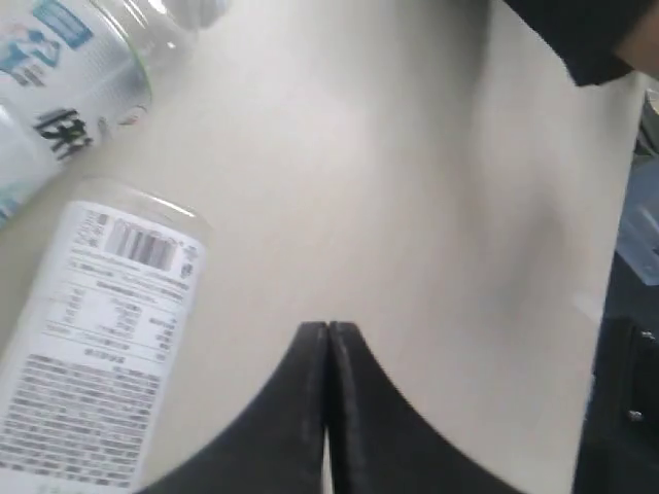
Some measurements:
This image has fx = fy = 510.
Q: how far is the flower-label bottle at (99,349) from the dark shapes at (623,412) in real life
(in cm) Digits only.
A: 38.0
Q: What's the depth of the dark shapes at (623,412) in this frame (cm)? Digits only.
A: 38.8
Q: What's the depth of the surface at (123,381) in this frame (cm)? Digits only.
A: 19.2
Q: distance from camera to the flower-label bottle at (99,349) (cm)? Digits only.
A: 19.0
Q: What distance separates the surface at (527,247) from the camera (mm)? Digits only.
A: 422
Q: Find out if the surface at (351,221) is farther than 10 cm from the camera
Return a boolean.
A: true
